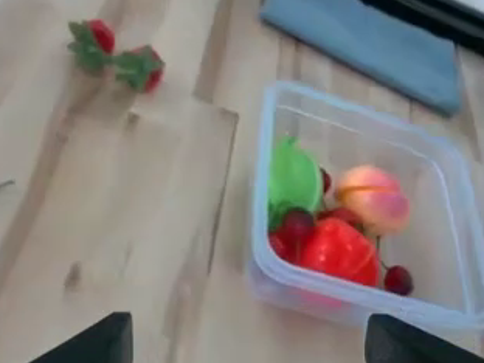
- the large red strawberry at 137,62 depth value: 39.2 centimeters
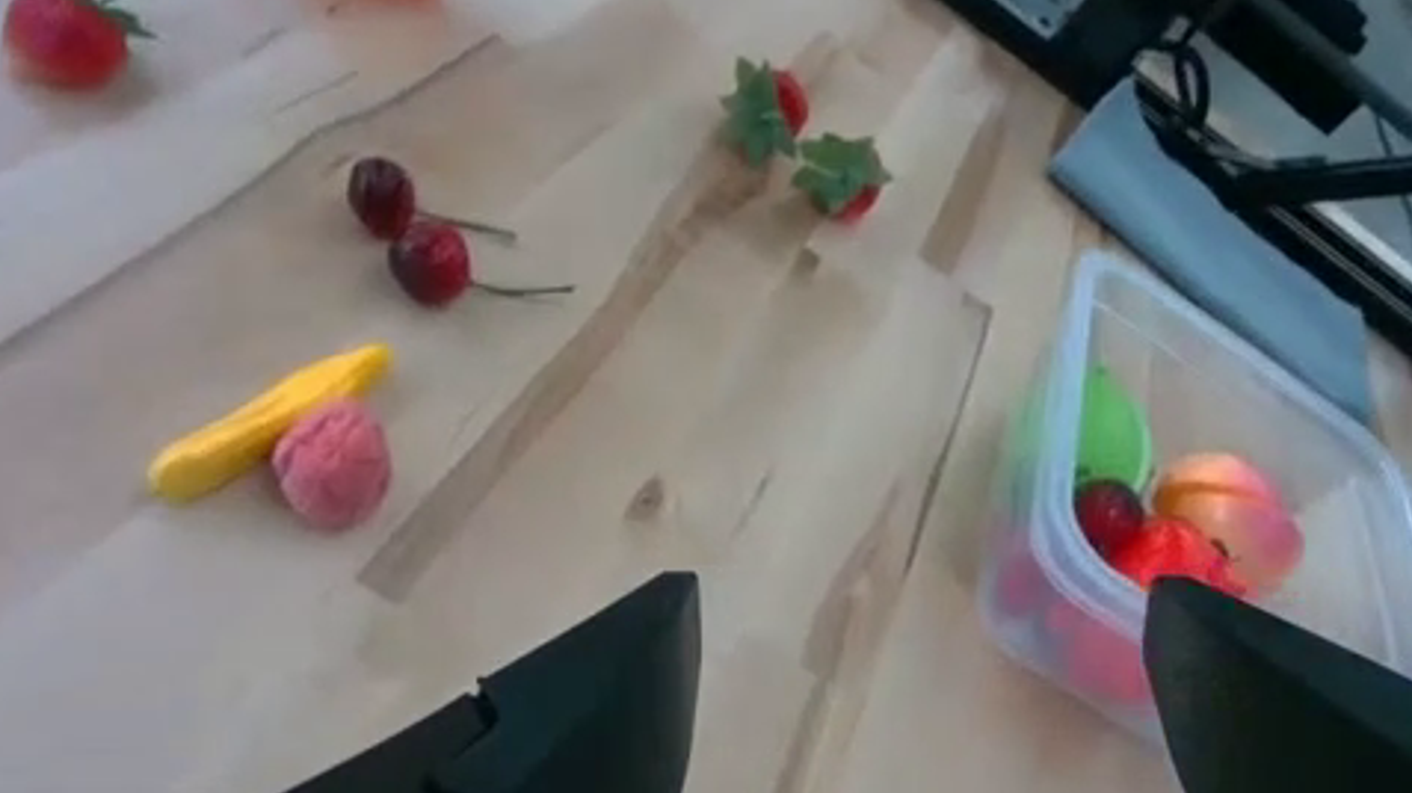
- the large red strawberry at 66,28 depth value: 25.4 centimeters
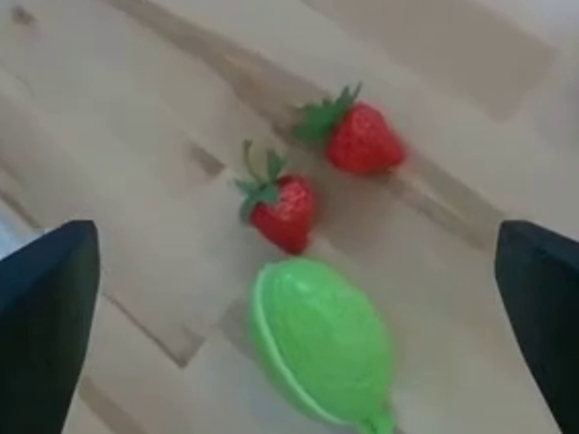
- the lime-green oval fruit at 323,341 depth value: 25.4 centimeters
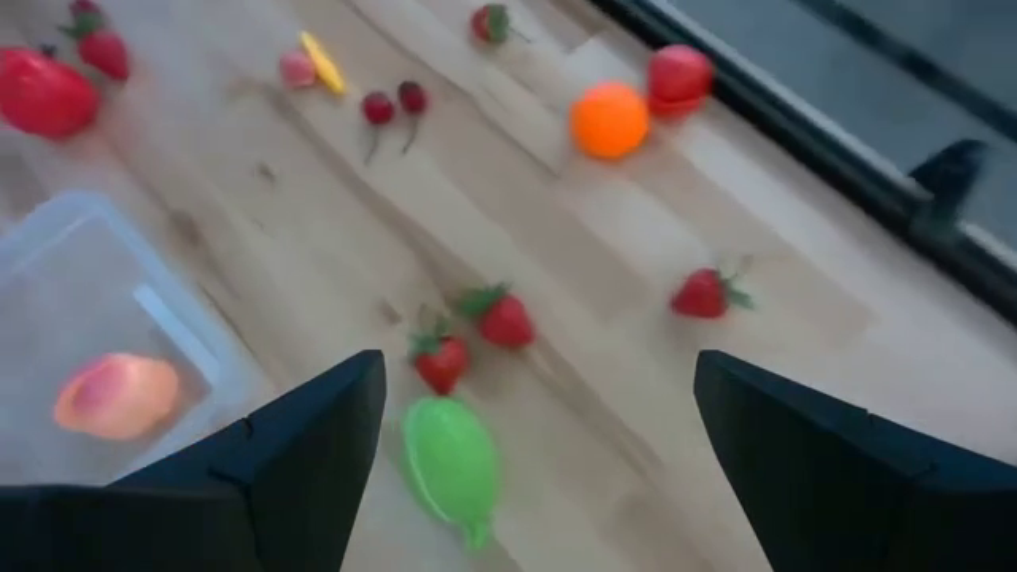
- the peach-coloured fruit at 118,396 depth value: 28.5 centimeters
